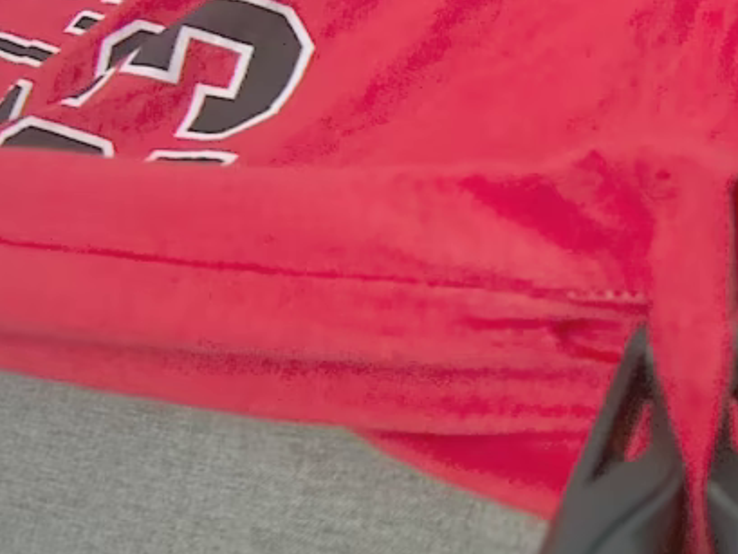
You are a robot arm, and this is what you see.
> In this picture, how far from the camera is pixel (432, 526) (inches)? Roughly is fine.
About 7 inches.
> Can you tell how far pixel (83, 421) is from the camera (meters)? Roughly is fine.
About 0.25 meters.
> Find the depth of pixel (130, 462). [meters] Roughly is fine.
About 0.23 meters.
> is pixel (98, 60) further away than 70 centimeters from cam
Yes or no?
No.
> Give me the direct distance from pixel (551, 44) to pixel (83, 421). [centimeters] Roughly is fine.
About 15 centimeters.
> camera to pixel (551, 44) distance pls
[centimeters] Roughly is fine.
About 21 centimeters.
